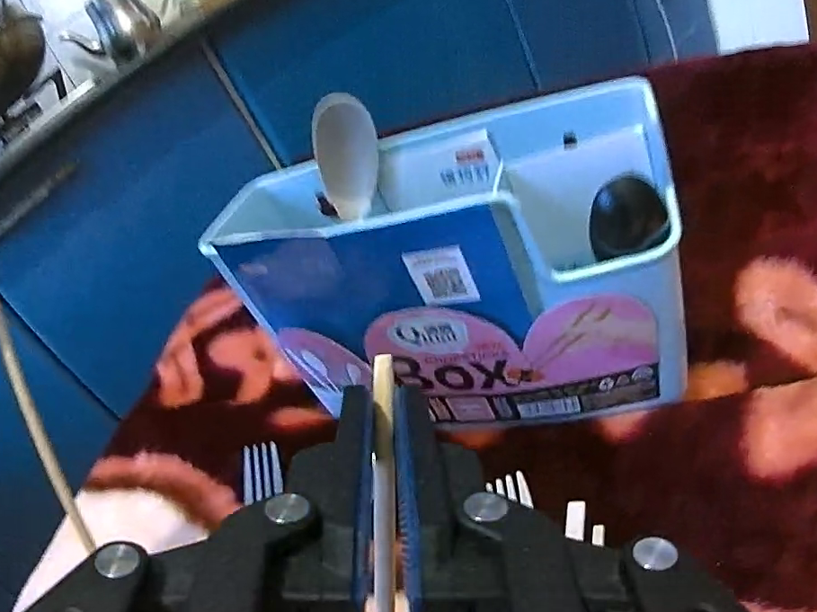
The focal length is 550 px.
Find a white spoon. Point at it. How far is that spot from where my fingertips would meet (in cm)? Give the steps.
Where the fingertips would meet: pixel (383, 412), depth ≈ 12.9 cm
White spoon: pixel (343, 133), depth ≈ 22.5 cm
Forward = object depth - fingertip depth = 22.5 - 12.9 = 9.6 cm
Right of the fingertips ≈ -1.6 cm
Down from the fingertips ≈ -8.9 cm
Distance = √(forward² + right² + down²) = √(9.6² + (-1.6)² + (-8.9)²) = 13.2 cm
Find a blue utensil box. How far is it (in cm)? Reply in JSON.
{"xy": [468, 271], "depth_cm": 17.6}
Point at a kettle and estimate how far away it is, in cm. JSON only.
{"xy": [129, 28], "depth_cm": 87.4}
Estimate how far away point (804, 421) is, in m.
0.155
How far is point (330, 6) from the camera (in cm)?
66.6
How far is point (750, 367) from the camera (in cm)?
20.5
